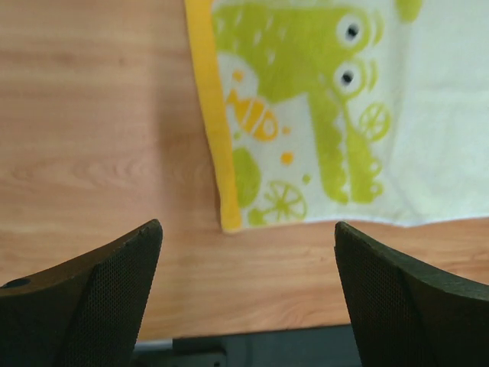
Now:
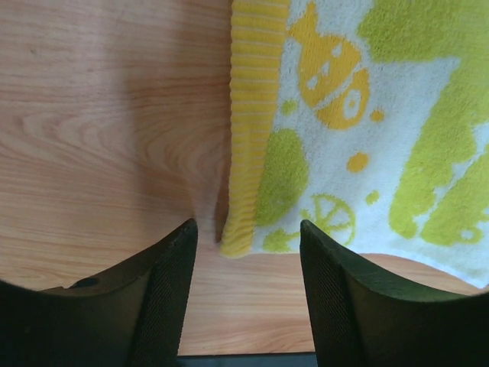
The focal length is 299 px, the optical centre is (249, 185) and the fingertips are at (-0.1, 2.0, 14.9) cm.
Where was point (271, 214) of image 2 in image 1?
[247, 199]
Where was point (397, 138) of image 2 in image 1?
[303, 140]
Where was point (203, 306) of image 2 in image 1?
[223, 282]
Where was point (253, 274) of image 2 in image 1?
[250, 249]
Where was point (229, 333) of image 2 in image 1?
[248, 308]
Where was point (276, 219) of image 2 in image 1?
[251, 202]
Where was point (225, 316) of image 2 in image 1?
[241, 290]
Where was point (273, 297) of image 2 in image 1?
[272, 268]
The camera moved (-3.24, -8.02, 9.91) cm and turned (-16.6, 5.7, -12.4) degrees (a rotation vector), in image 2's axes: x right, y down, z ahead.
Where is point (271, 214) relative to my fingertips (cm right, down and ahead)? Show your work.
In image 1: (247, 199)
Lens distortion: small
Corrected for the turn = (247, 199) rotated by (16.6, -5.7, 12.4) degrees = (223, 107)
Shift in y = 107 - 214 = -107 px
Pixels from centre = 107 - 185 = -78 px
Depth = (focal length · move down - pixels from centre · move ahead) / shift = (299 · (-8.02) - (-78) · 9.91) / (-107) = (-2397.98 - (-772.98)) / (-107) = -1625 / (-107) = 15.2 cm
Right of the camera = (x - centre x) · depth / focal length = (271 - 249) · 15.2 / 299 = 1.1 cm
Down from the camera = (y - centre y) · depth / focal length = (214 - 185) · 15.2 / 299 = 1.5 cm
From the fingertips = (right, down, depth) - fingertips = (1.1, 1.5, 15.2) - (-0.1, 2.0, 14.9) = (1.2, -0.5, 0.3) cm
Would the fingertips close on that exact spot? maybe
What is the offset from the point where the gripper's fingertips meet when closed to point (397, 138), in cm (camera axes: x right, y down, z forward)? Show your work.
In image 1: (303, 140)
Lens distortion: small
Corrected for the turn = (303, 140) rotated by (16.6, -5.7, 12.4) degrees = (295, 58)
Shift in x = 295 - 397 = -102 px
Pixels from centre = 295 - 249 = 46 px
Depth = (focal length · move right - pixels from centre · move ahead) / shift = (299 · (-3.24) - 46 · 9.91) / (-102) = (-968.76 - 455.86) / (-102) = -1424.62 / (-102) = 14.0 cm
Right of the camera = (x - centre x) · depth / focal length = (397 - 249) · 14.0 / 299 = 6.9 cm
Down from the camera = (y - centre y) · depth / focal length = (138 - 185) · 14.0 / 299 = -2.2 cm
From the fingertips = (right, down, depth) - fingertips = (6.9, -2.2, 14.0) - (-0.1, 2.0, 14.9) = (7.0, -4.2, -0.9) cm
Would the fingertips close on that exact spot? no
